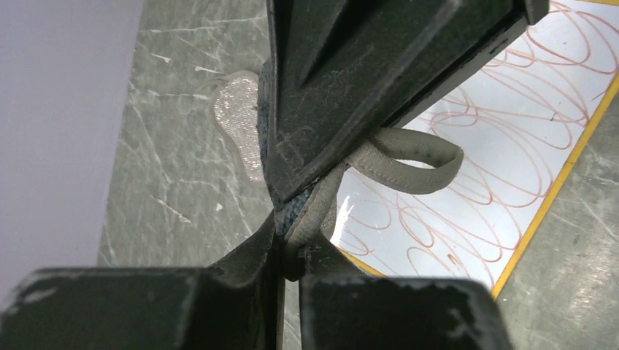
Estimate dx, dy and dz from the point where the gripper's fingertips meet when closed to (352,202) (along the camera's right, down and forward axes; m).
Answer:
(0.055, 0.011, 0.203)

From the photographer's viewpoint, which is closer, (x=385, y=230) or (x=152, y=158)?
(x=385, y=230)

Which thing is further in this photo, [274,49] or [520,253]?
[520,253]

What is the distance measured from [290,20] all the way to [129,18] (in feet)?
1.851

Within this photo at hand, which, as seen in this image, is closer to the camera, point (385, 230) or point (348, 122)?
point (348, 122)

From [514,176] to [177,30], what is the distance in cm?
49.4

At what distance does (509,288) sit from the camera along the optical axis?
283mm

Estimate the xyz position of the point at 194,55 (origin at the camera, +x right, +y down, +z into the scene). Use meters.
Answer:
(-0.170, -0.181, 0.468)

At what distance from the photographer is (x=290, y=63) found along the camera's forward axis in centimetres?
9.2

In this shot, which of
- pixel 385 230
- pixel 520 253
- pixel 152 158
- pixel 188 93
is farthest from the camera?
pixel 152 158

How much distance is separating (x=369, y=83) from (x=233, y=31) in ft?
1.354

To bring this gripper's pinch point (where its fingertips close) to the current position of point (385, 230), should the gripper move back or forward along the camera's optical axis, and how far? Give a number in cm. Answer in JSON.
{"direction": "forward", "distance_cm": 18.6}

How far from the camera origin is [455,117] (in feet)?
0.973

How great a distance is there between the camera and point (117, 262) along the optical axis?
584mm

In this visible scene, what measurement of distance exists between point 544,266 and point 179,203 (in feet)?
1.530

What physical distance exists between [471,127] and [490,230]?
0.097 metres

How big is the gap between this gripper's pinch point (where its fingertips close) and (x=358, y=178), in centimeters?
20.8

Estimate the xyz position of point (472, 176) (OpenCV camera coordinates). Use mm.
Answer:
(152, 0, 291)

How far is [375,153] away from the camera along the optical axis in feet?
0.311

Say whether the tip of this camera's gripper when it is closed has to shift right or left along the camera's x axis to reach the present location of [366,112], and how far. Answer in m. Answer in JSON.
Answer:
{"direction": "right", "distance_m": 0.021}

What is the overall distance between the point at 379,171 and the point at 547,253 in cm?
26.1

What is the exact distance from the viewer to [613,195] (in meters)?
0.246

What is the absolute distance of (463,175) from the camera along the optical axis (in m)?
0.295

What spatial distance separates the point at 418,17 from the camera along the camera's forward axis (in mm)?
65

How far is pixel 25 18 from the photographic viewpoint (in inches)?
16.34

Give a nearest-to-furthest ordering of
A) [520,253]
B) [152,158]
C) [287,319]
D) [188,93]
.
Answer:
1. [287,319]
2. [520,253]
3. [188,93]
4. [152,158]

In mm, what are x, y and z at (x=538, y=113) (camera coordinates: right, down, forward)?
(195, -54, 265)
